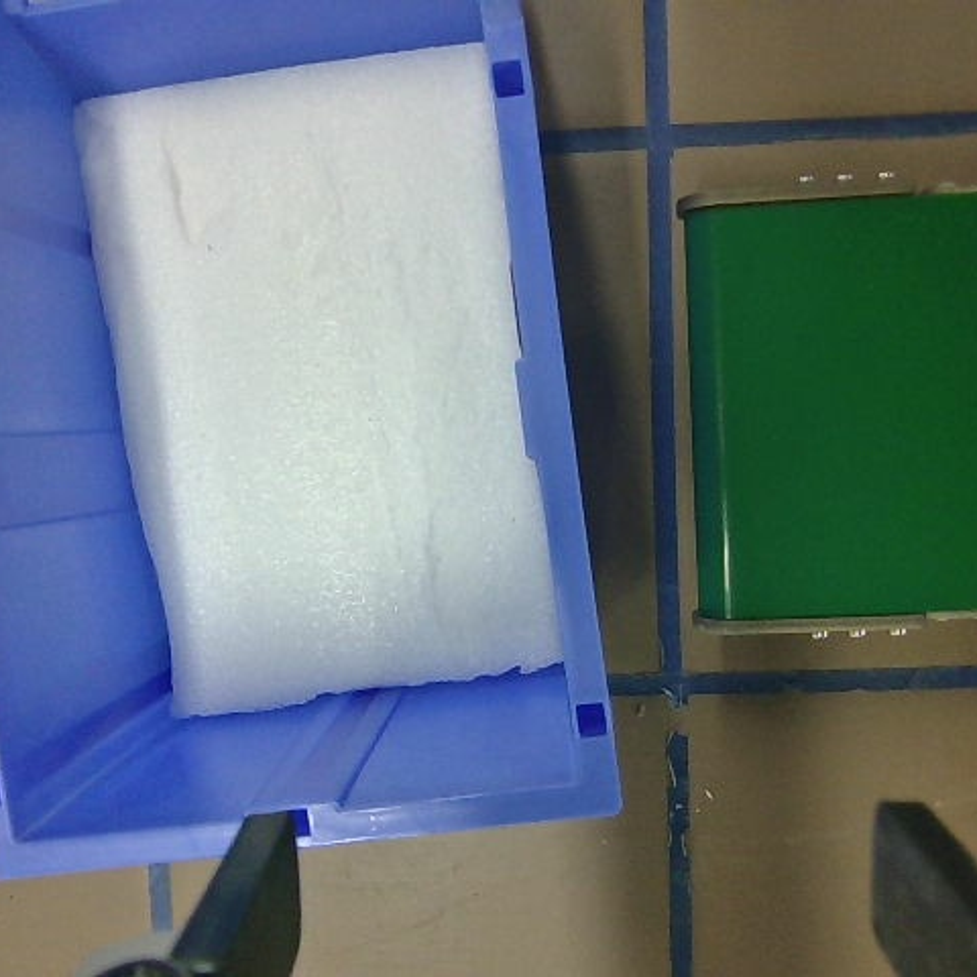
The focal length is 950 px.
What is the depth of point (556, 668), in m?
0.395
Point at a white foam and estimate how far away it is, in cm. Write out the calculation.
Location: (302, 233)
Opposite edges: (278, 70), (367, 686)
Size in the image = sqrt((367 - 278)**2 + (686 - 70)**2) = 622 px
Physical size ~ 25.2 cm
Distance = focal length * physical size / size in the image = 950 * 25.2 / 622 = 38.5 cm
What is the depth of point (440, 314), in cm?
37.7
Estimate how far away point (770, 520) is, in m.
0.338
